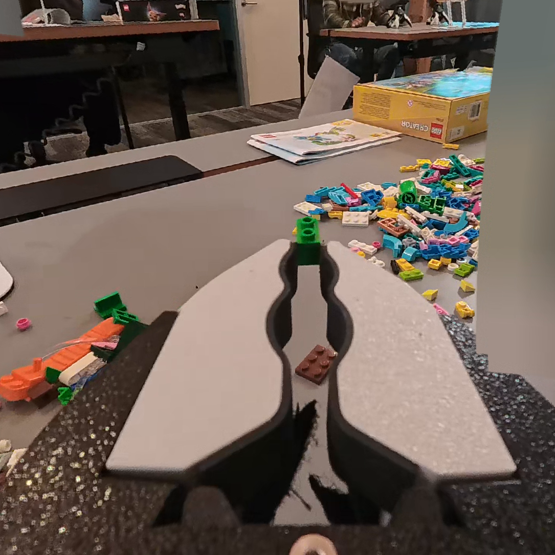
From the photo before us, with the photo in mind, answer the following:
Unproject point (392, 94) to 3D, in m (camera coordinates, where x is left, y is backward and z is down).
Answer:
(-0.180, -0.623, -0.283)

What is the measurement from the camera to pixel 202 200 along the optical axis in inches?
17.58

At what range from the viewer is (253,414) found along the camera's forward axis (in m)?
0.07

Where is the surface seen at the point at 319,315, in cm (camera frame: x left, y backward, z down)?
(-2.9, -27.3, 2.5)

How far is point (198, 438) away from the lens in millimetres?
69

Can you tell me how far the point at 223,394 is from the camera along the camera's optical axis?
76 mm

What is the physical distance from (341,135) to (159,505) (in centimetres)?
62.6

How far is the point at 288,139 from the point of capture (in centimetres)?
60.4

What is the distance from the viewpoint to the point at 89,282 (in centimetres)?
32.2

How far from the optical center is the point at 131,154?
597 mm

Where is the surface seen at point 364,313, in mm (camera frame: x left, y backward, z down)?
(-21, -94, 8)

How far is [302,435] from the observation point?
197 mm

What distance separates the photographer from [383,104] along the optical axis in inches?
25.31
